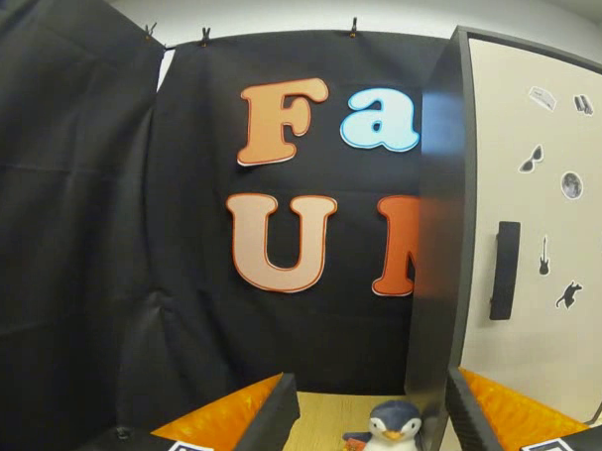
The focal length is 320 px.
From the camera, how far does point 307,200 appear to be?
90.4cm

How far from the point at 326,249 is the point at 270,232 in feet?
0.574

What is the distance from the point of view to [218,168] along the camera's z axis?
969 mm

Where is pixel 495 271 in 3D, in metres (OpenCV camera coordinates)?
(0.237, 0.065, 0.333)

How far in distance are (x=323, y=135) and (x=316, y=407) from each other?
904mm

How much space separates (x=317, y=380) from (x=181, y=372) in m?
0.456

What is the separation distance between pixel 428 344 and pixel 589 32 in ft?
6.353

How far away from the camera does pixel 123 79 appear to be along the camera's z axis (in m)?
0.808

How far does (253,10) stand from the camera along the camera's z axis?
3.338 feet

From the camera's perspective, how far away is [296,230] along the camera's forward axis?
2.982ft

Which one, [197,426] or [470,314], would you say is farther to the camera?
[470,314]

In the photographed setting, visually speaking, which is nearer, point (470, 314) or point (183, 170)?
point (470, 314)

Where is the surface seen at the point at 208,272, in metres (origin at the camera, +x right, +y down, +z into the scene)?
(-0.296, 0.163, 0.964)

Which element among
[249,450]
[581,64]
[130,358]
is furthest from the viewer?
[130,358]

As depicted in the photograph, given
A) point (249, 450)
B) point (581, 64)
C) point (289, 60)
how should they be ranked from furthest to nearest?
point (289, 60)
point (581, 64)
point (249, 450)

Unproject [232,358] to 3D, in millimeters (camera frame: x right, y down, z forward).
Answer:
(-247, 491, 955)

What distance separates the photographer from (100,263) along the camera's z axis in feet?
2.504

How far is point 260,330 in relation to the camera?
0.928 m

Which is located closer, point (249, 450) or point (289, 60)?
point (249, 450)

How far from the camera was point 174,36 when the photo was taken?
106.4 centimetres

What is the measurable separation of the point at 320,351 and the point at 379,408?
1.334 feet

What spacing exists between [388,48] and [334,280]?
0.892 m

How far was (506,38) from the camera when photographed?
35.4 centimetres
